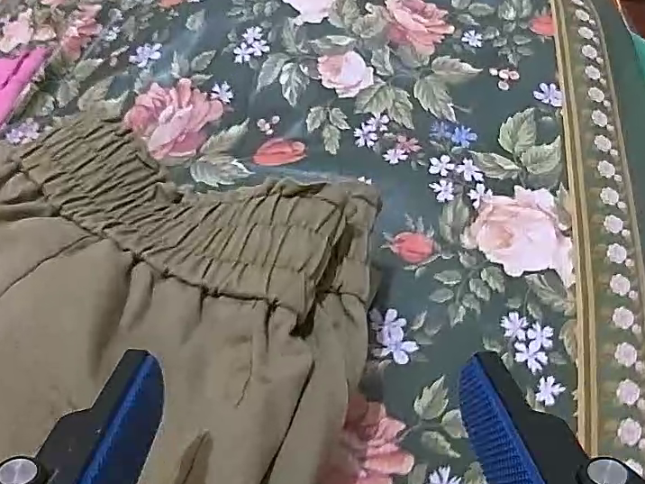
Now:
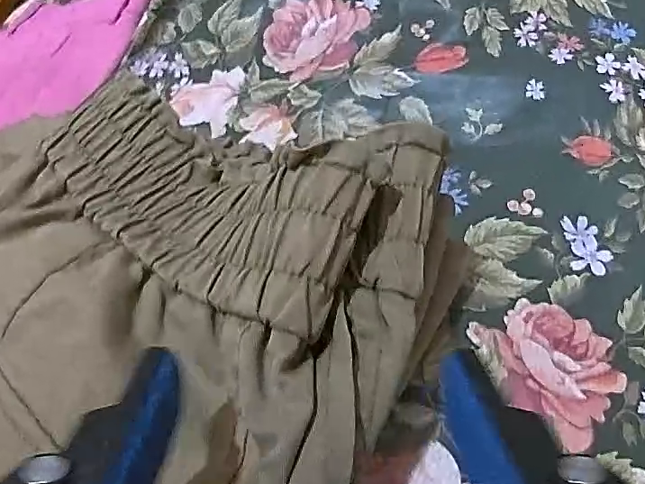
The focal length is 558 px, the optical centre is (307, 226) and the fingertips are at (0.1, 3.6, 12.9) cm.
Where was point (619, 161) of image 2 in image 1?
[438, 258]
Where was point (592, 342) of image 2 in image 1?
[383, 424]
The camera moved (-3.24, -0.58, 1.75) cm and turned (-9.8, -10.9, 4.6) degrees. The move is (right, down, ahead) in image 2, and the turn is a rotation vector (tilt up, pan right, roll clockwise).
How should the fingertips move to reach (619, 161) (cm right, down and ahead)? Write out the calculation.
Match in image 1: (438, 258)
Lens distortion: too large to triangulate
Depth ≈ 22.2 cm
Right of the camera ≈ 14.0 cm
Down from the camera ≈ -2.9 cm
From the fingertips = (right, down, depth) − fingertips = (14.0, -2.9, 22.2) − (0.1, 3.6, 12.9) = (13.9, -6.5, 9.3) cm
Would the fingertips close on that exact spot? no
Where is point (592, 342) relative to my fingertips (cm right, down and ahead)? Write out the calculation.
Match in image 1: (383, 424)
Lens distortion: too large to triangulate
Depth ≈ 17.7 cm
Right of the camera ≈ 10.1 cm
Down from the camera ≈ 4.1 cm
From the fingertips = (right, down, depth) − fingertips = (10.1, 4.1, 17.7) − (0.1, 3.6, 12.9) = (10.0, 0.5, 4.8) cm
Would the fingertips close on that exact spot? no
